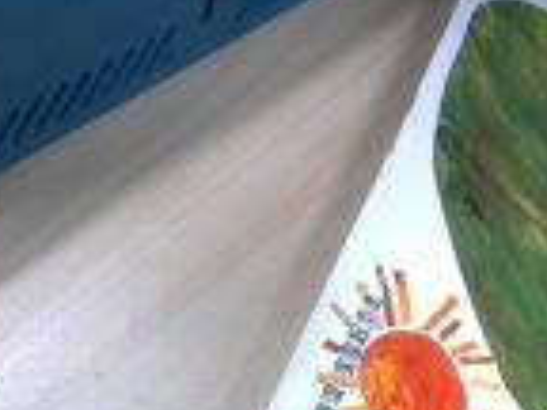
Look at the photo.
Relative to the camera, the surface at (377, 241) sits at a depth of 7 inches.
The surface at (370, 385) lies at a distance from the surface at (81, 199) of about 3 inches.
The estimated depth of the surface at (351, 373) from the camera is 7 inches.
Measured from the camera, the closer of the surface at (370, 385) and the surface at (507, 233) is the surface at (370, 385).
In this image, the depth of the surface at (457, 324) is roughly 7 inches.
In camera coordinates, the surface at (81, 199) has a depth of 7 inches.
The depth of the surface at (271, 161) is 8 inches.
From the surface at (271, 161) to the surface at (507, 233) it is 2 inches.
